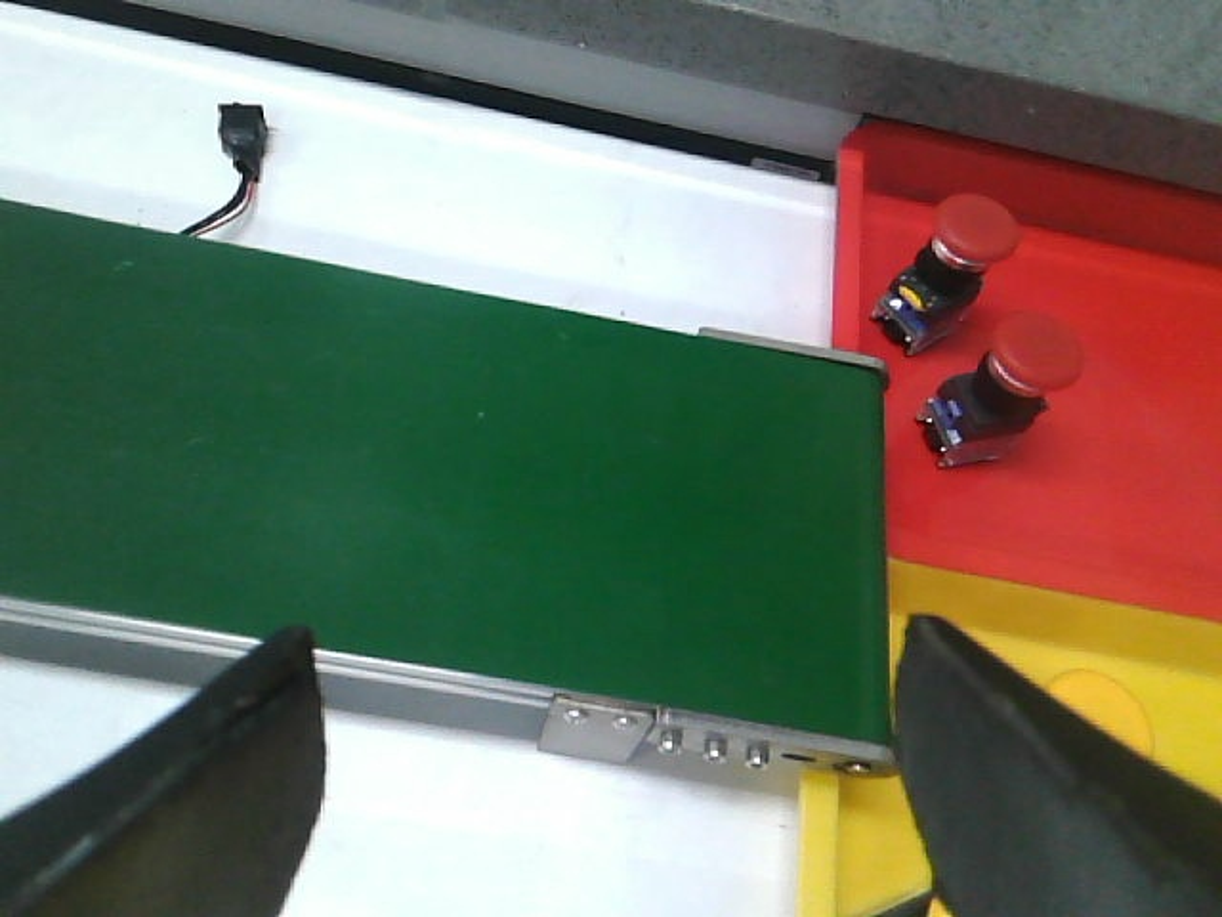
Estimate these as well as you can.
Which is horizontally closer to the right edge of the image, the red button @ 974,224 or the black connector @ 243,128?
the red button
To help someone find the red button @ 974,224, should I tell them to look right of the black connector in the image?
yes
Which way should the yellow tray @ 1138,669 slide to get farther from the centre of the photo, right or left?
right
